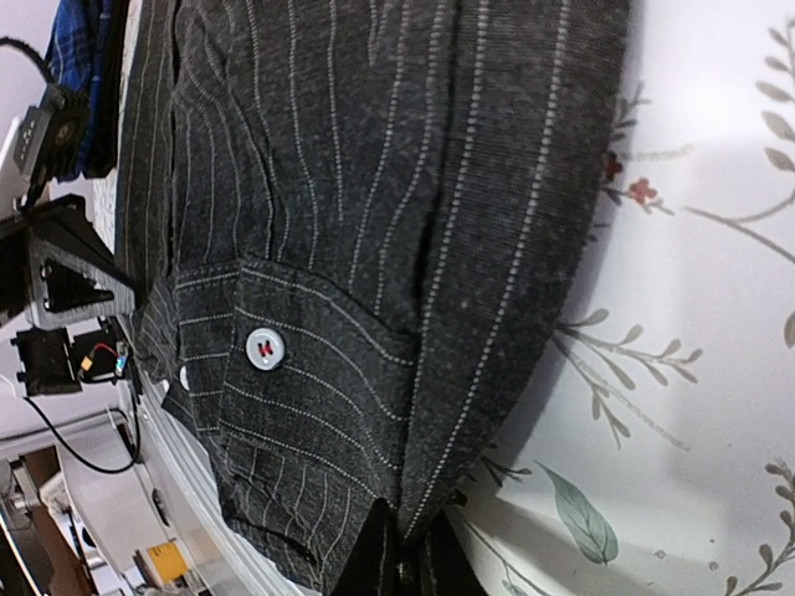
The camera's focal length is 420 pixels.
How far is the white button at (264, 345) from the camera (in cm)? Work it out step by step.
Physical size ≈ 1.1 cm
Edge pixels: (259, 329), (272, 369)
Size in the image = √((272 - 259)² + (369 - 329)²) = 42 px
Distance = focal length · physical size / size in the image = 420 · 1.1 / 42 = 11.0 cm
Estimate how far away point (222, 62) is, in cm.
10.4
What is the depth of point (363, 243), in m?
0.081
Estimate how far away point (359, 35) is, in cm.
7.3
